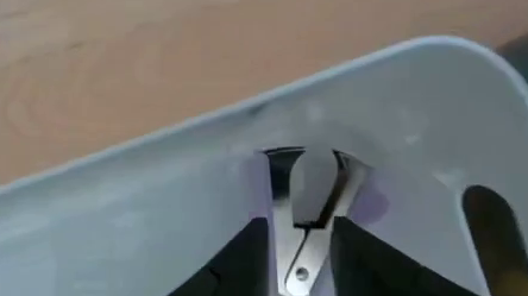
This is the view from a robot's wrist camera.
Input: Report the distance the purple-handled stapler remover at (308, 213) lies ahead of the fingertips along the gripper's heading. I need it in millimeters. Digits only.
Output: 36
